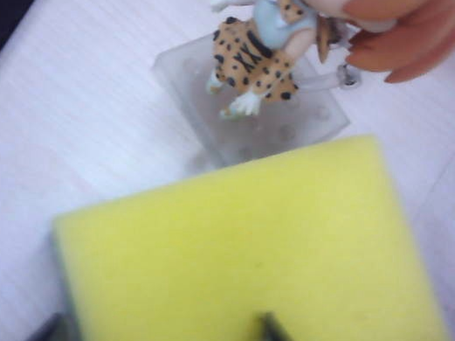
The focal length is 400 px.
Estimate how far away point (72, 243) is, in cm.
9.5
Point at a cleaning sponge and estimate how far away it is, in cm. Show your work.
Position in the image: (258, 260)
Opposite edges: (81, 333), (413, 244)
Apparent size = sqrt((413 - 81)^2 + (333 - 244)^2) = 344 px
Actual size: about 9.8 cm
Distance from the camera = focal length * actual size / apparent size = 400 * 9.8 / 344 = 11.4 cm
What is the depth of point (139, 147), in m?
0.144
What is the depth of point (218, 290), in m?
0.101
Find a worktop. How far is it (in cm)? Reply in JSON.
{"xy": [49, 129], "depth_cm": 13.7}
